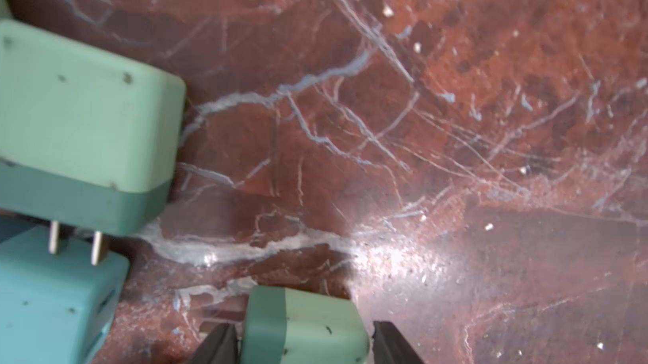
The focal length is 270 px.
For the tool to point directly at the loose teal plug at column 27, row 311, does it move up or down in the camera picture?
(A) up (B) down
(A) up
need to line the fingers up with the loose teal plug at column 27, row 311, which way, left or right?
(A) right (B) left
(B) left
